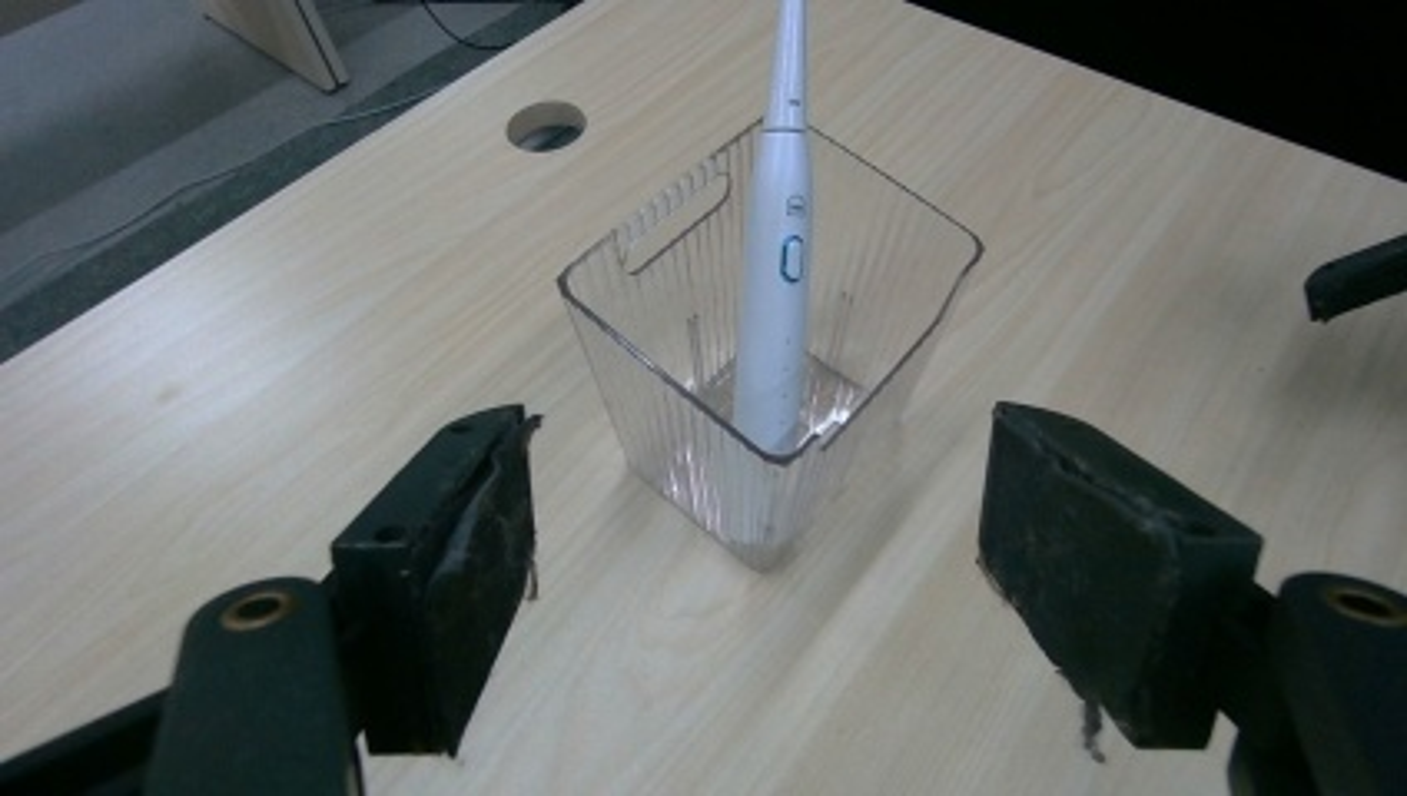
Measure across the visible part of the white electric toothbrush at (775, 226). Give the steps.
True size ≈ 2.1 cm
Opposite edges: (747, 225), (807, 228)
Size in pixels = √((807 - 747)² + (228 - 225)²) = 60 px
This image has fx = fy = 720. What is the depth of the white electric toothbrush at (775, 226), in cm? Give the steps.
Depth = focal length × true size / size in pixels = 720 × 2.1 / 60 = 25.2 cm
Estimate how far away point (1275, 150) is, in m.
0.413
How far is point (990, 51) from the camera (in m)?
0.473
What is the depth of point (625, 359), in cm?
22.1
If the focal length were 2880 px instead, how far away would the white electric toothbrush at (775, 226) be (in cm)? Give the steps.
Depth = focal length × true size / size in pixels = 2880 × 2.1 / 60 = 100.8 cm
